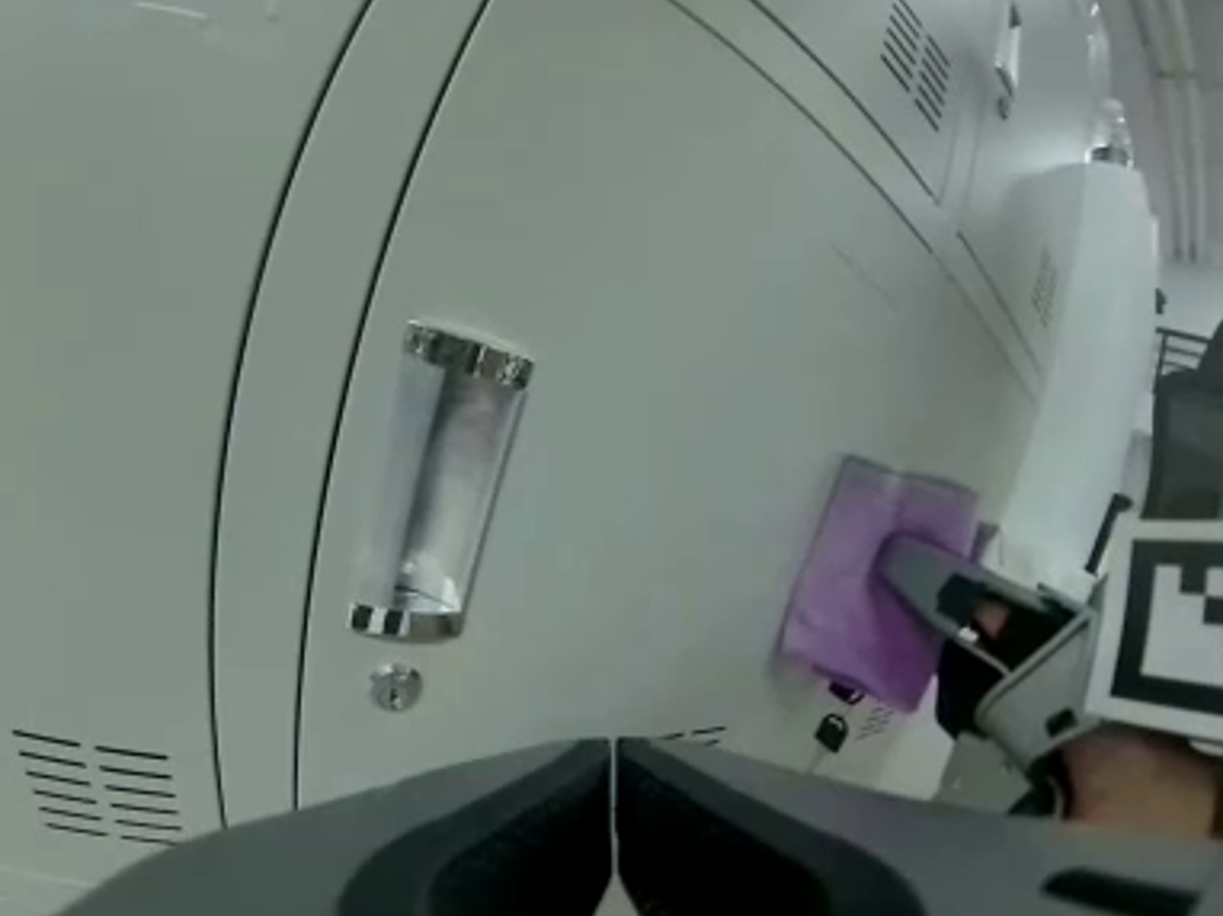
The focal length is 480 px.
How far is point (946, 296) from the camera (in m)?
0.256
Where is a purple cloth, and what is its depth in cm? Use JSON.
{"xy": [843, 622], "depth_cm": 24.5}
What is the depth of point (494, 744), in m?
0.200
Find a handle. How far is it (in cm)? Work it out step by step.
Position in the image: (459, 398)
Endpoints: (382, 477), (492, 499)
Size in the image = √((492 − 382)² + (499 − 477)²) = 112 px
Real size ≈ 3.7 cm
Distance = focal length × real size / size in the image = 480 × 3.7 / 112 = 15.9 cm
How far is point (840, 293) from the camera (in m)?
0.210
